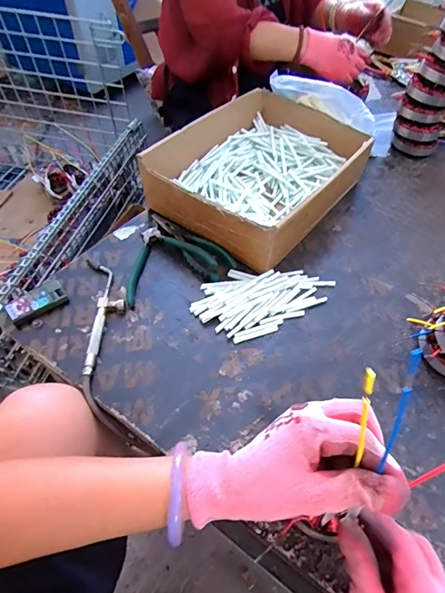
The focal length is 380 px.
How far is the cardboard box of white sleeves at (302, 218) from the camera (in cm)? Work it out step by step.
Edges: (152, 144), (306, 236)
Actual size across the view ≈ 29.3 cm
Size in pixels = sqrt((306 - 152)^2 + (236 - 144)^2) = 179 px
Depth = focal length * actual size / size in pixels = 380 * 29.3 / 179 = 62.2 cm
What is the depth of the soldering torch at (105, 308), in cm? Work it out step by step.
Edges: (94, 262), (90, 376)
Actual size across the view ≈ 14.4 cm
Size in pixels = sqrt((94 - 90)^2 + (376 - 262)^2) = 114 px
Depth = focal length * actual size / size in pixels = 380 * 14.4 / 114 = 48.0 cm
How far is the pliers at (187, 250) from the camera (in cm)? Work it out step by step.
Edges: (125, 300), (214, 257)
Actual size across the view ≈ 13.8 cm
Size in pixels = sqrt((214 - 125)^2 + (300 - 257)^2) = 99 px
Depth = focal length * actual size / size in pixels = 380 * 13.8 / 99 = 53.0 cm
